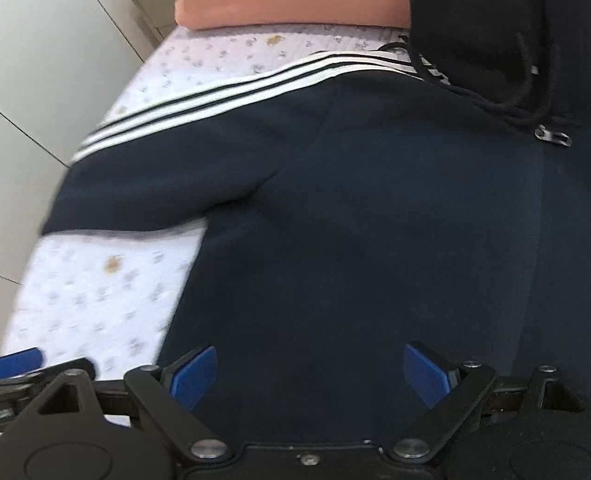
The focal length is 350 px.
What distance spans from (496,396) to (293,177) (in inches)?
9.48

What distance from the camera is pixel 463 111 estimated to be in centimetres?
28.7

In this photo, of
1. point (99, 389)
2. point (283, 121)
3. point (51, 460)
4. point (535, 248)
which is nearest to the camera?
point (51, 460)

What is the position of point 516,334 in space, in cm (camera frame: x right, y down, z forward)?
(16.2, 6.8, 20.7)

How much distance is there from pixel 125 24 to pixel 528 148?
1414 millimetres

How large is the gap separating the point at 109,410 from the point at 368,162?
0.264 meters

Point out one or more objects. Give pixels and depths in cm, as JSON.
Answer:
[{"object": "dark navy hoodie", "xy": [378, 242], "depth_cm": 25.8}]

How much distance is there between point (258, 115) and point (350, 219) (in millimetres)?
145

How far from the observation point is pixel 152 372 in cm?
8.7

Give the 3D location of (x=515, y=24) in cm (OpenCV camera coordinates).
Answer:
(20.4, -21.2, 22.9)

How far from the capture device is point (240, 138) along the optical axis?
31.5 centimetres

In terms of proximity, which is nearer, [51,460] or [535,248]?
[51,460]

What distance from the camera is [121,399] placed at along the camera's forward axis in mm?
78

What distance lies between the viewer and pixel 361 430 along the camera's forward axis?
209mm

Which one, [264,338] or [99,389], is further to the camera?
[264,338]

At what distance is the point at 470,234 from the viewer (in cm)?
24.4

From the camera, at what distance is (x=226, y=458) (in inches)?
2.01

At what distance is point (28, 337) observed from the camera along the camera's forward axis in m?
0.290
